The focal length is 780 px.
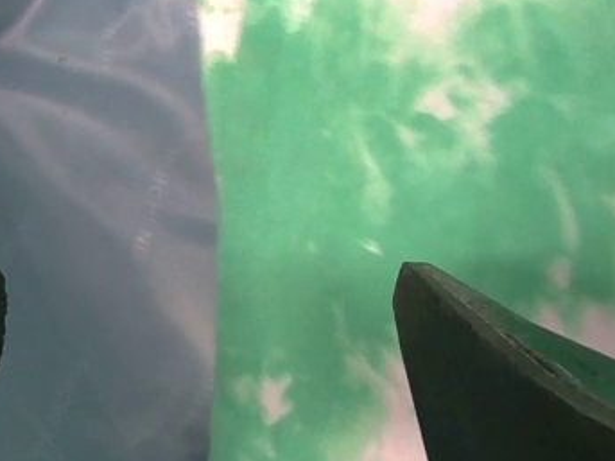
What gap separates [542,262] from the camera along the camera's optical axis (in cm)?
19.7

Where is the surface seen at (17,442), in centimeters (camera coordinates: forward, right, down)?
(22.3, -8.6, 6.3)

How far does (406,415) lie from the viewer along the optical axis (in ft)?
0.70

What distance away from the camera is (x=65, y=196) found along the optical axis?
0.30m

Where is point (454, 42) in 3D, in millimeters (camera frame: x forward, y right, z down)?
(205, 37, -49)

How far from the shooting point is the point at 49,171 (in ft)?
0.98

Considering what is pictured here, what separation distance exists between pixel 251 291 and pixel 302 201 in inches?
1.33

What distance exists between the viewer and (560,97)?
0.19 meters

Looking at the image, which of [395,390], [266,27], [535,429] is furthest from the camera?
[266,27]

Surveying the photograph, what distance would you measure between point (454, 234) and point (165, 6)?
145mm

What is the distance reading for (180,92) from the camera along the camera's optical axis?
0.944 ft

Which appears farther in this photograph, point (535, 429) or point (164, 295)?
point (164, 295)

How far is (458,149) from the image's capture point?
204 millimetres

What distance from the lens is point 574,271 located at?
195 mm

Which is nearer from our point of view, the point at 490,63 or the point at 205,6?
the point at 490,63

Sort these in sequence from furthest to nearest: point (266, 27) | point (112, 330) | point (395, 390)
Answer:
point (112, 330)
point (266, 27)
point (395, 390)

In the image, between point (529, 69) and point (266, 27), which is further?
point (266, 27)

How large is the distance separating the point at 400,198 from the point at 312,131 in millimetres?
36

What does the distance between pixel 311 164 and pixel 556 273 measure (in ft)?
0.24

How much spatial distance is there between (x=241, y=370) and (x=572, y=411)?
0.558ft

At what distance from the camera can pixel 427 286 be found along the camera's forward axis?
0.450 feet

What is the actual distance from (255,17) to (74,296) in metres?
0.12

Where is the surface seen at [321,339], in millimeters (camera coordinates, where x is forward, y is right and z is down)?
(228, 3, 31)
